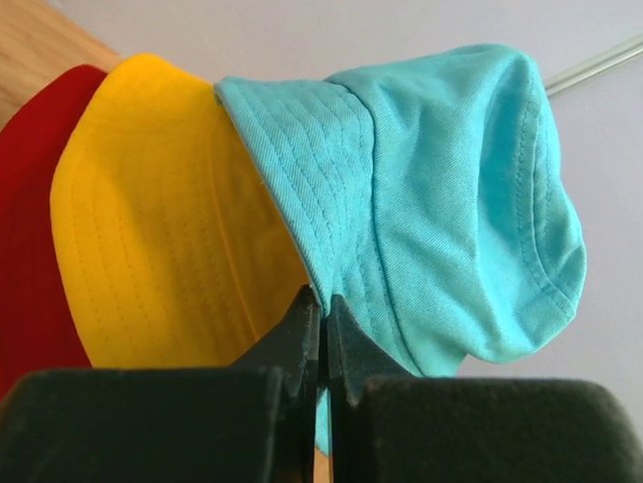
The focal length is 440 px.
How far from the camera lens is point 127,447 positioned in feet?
0.10

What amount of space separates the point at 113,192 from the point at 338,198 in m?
0.08

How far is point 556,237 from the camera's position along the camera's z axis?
0.18 m

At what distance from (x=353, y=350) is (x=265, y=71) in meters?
0.56

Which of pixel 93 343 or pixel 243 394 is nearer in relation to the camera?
pixel 243 394

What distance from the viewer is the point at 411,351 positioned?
15.9 cm

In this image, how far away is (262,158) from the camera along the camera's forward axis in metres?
0.13

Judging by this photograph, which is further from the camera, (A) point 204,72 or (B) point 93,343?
(A) point 204,72

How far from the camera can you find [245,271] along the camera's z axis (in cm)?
14.9

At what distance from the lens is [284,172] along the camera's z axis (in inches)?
5.09

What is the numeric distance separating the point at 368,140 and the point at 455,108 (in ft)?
0.13

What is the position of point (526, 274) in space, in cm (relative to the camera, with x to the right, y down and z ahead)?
(8.7, 1.4, 18.2)

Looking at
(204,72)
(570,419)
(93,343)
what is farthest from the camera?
(204,72)

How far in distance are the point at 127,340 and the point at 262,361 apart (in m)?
0.07

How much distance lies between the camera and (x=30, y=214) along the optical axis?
0.16m

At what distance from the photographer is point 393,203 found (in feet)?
0.52

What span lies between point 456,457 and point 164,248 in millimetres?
134

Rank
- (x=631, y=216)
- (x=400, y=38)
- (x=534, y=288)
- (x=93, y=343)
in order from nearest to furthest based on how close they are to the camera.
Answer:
(x=93, y=343) < (x=534, y=288) < (x=400, y=38) < (x=631, y=216)

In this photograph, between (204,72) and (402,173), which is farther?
(204,72)

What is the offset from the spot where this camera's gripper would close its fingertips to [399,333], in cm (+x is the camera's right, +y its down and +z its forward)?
(2.7, 1.3, 0.8)

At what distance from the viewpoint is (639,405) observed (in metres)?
0.76

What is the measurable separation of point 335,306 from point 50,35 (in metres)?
0.41

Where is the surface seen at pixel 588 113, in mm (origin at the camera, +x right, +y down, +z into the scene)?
(527, -253, 844)

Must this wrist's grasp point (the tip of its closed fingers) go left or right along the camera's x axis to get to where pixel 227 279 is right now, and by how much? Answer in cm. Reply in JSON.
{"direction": "left", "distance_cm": 3.3}

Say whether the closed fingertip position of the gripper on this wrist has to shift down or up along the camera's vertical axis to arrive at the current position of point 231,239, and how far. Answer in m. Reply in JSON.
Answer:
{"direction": "up", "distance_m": 0.021}

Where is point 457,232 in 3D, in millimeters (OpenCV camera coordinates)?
(50, -3, 159)

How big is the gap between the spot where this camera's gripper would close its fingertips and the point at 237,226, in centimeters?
3.9
